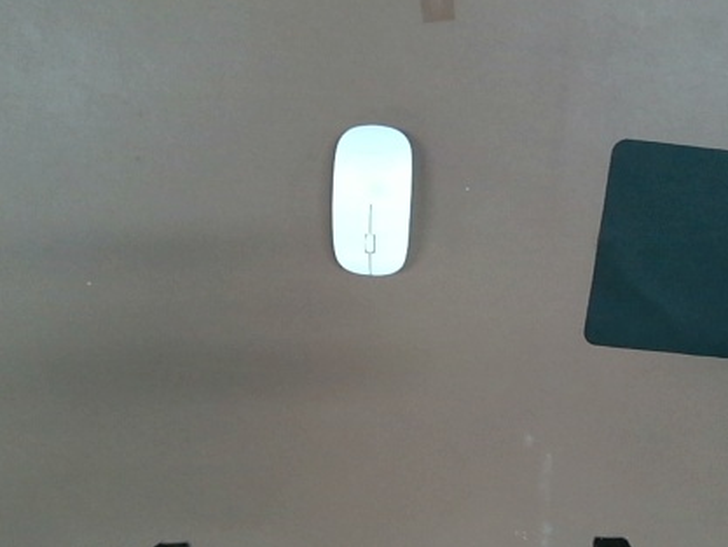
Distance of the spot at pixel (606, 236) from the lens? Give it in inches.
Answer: 20.0
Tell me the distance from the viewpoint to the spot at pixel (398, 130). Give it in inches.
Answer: 20.1
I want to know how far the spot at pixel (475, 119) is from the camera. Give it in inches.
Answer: 19.8
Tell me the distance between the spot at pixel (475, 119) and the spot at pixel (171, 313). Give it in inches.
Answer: 11.2
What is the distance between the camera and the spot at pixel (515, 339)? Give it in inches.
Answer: 21.0
